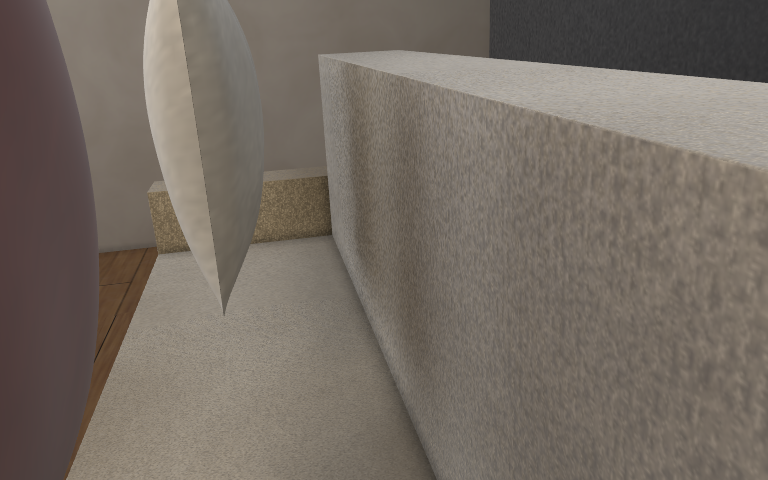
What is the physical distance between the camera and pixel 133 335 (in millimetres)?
1359

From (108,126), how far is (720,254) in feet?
9.99

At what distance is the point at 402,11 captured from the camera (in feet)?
9.82

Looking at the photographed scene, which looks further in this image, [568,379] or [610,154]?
[568,379]

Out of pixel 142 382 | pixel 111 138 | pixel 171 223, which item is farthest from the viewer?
pixel 111 138

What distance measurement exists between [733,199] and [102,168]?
3097 millimetres

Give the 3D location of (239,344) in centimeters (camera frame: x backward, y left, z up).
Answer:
(-129.6, 31.4, -22.7)

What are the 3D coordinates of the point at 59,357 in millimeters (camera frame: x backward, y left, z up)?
(-304, 166, -60)

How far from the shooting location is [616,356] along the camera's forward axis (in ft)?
1.20

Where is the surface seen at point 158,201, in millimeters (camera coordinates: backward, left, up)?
(-1816, 688, 117)

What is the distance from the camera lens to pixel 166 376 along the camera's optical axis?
3.893 feet

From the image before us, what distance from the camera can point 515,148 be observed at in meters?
0.48

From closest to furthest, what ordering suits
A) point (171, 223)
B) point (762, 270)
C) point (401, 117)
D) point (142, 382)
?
point (762, 270)
point (401, 117)
point (142, 382)
point (171, 223)

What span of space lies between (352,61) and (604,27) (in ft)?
4.00

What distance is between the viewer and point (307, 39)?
294.1 centimetres

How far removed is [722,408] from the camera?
28.1 cm

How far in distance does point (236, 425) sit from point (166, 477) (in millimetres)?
146

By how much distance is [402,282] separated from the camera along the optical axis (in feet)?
3.15

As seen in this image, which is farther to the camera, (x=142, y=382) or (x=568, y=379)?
(x=142, y=382)

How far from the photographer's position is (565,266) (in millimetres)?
417

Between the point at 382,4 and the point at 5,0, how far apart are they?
9.548 ft

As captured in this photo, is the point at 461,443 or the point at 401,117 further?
the point at 401,117

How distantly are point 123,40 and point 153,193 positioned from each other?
53.03 inches
